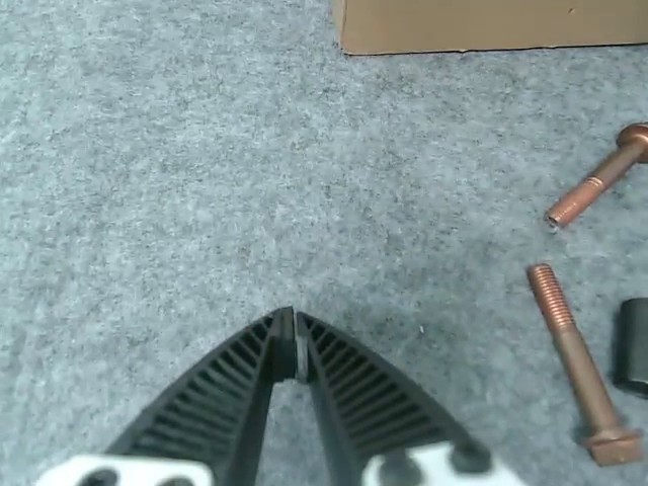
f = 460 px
> So which is further, the grey counter at 153,151 or the black sleeve at 634,344?
Options: the black sleeve | the grey counter
the grey counter
> Please verify whether the lens is less than 9 cm from the spot at 186,199.
Options: No | Yes
No
> How far does the camera sit from the spot at 644,320?
Options: 3.4 cm | 5.9 cm | 10.0 cm | 17.1 cm
17.1 cm
> Which one is farther, camera-wise: the spot at 165,402 or the spot at 610,70?
Options: the spot at 610,70 | the spot at 165,402
the spot at 610,70
